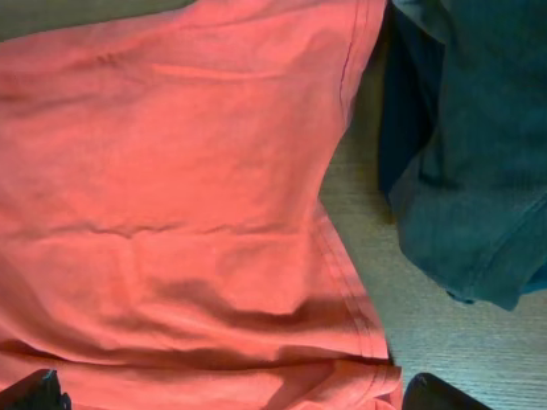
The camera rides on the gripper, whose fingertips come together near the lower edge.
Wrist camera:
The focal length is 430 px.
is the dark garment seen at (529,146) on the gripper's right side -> yes
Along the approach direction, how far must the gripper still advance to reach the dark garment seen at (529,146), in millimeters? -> 123 mm
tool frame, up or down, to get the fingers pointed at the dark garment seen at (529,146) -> up
